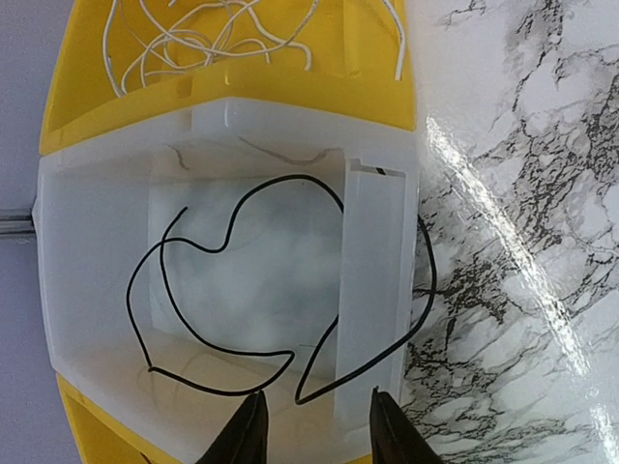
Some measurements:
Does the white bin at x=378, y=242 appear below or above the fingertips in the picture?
Above
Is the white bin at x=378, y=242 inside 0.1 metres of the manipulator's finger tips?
Yep
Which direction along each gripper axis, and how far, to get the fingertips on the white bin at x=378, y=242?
0.020 metres to the right / 0.042 metres up / 0.033 metres forward
